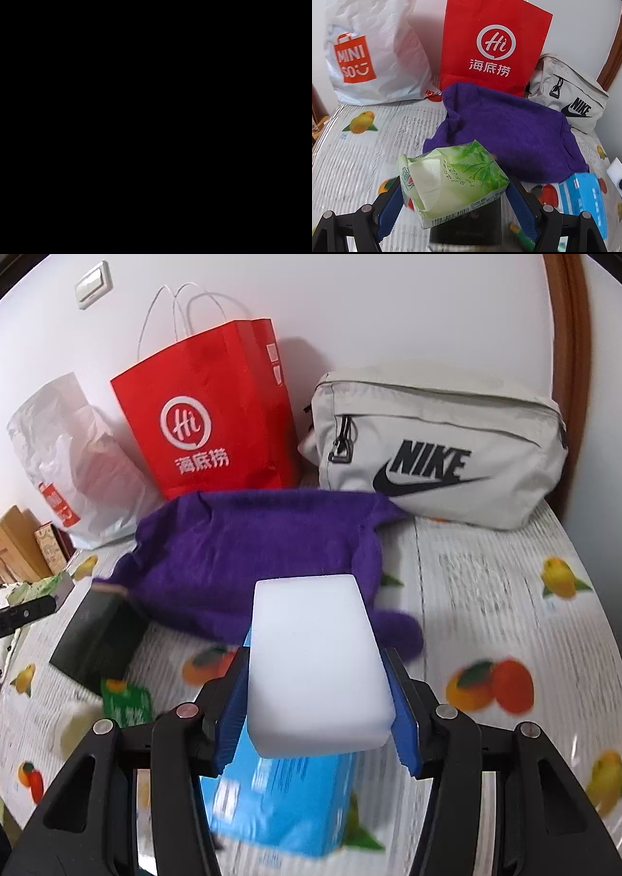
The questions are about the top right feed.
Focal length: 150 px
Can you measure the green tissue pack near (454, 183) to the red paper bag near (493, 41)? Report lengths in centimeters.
29.5 centimetres
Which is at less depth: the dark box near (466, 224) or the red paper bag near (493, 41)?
Should be the dark box.
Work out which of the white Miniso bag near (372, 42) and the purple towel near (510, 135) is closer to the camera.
The white Miniso bag sits closer.
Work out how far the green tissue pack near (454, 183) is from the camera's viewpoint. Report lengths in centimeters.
Maybe 9.4 centimetres.
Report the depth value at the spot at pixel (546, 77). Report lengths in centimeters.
Roughly 37.5 centimetres from the viewpoint.
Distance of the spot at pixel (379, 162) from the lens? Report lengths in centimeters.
Its depth is about 21.5 centimetres.
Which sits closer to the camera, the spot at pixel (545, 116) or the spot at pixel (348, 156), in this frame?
It's the spot at pixel (348, 156).
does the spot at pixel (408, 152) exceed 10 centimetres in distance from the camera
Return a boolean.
True
